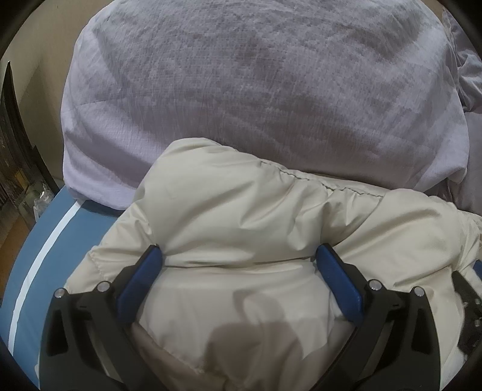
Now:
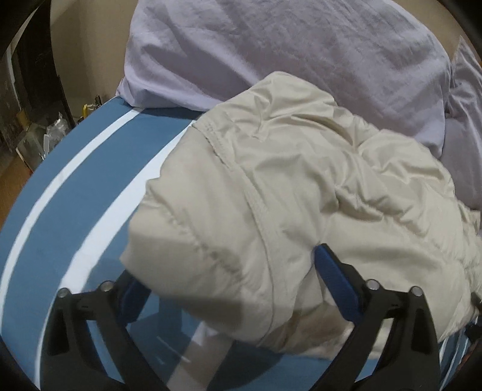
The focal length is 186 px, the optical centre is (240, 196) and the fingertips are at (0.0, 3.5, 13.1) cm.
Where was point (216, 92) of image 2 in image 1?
[132, 177]
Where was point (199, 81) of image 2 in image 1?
[115, 168]
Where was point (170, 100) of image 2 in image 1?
[91, 197]
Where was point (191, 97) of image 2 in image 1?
[110, 190]
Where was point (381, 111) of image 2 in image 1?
[375, 148]
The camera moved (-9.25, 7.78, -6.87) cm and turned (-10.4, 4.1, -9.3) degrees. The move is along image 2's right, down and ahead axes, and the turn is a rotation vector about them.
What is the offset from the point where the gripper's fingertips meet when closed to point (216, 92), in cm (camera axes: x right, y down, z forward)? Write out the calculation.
Same point in image 1: (132, 177)
Lens distortion: too large to triangulate
Depth by eye ≈ 22.7 cm
Right of the camera ≈ -3.3 cm
Down from the camera ≈ -14.5 cm
From the fingertips = (right, down, depth) − fingertips = (-3.3, -14.5, 22.7) − (0.0, 3.5, 13.1) = (-3.3, -18.0, 9.6) cm
Between the fingers? no
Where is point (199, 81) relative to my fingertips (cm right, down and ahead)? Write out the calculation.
Same point in image 1: (115, 168)
Lens distortion: too large to triangulate
Depth by eye ≈ 22.2 cm
Right of the camera ≈ -5.8 cm
Down from the camera ≈ -16.3 cm
From the fingertips = (right, down, depth) − fingertips = (-5.8, -16.3, 22.2) − (0.0, 3.5, 13.1) = (-5.8, -19.8, 9.1) cm
Between the fingers? no
